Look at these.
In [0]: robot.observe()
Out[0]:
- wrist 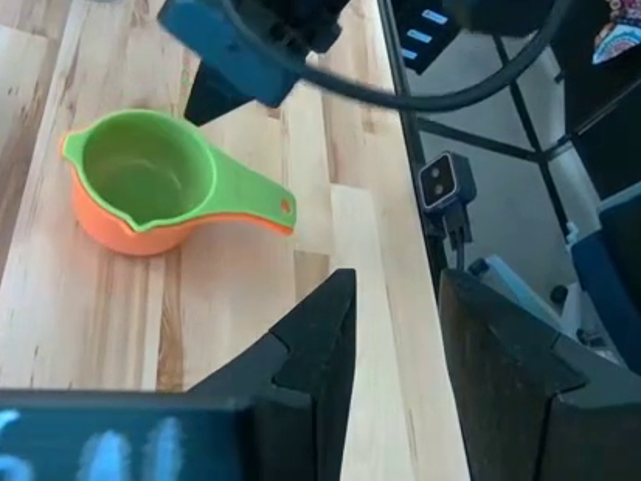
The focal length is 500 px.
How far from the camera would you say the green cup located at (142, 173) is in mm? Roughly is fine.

approx. 346 mm

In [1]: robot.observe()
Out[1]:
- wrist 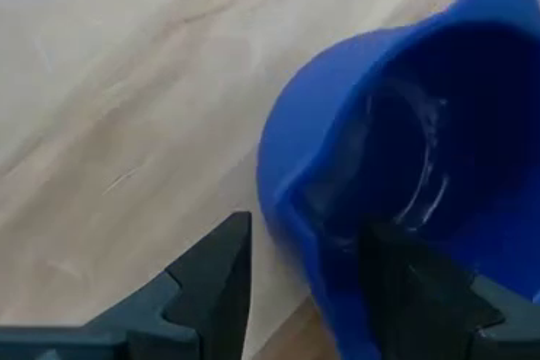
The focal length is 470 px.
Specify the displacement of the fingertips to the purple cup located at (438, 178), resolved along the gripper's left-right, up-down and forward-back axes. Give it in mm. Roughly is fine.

right by 41 mm; up by 0 mm; forward by 33 mm

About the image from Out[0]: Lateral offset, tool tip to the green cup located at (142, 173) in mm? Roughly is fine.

left by 161 mm

